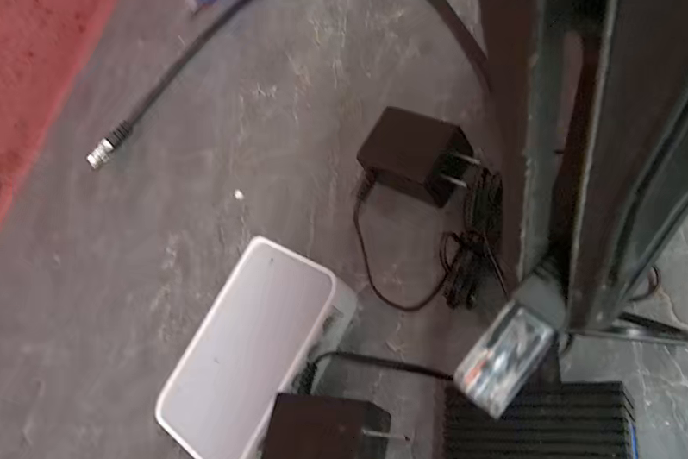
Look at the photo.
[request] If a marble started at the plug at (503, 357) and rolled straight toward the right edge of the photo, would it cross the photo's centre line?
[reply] No.
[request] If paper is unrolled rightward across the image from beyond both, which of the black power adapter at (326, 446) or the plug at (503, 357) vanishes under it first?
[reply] The black power adapter.
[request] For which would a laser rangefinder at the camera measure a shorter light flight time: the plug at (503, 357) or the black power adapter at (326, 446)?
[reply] The plug.
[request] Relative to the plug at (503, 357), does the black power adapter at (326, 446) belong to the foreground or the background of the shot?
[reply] The background.
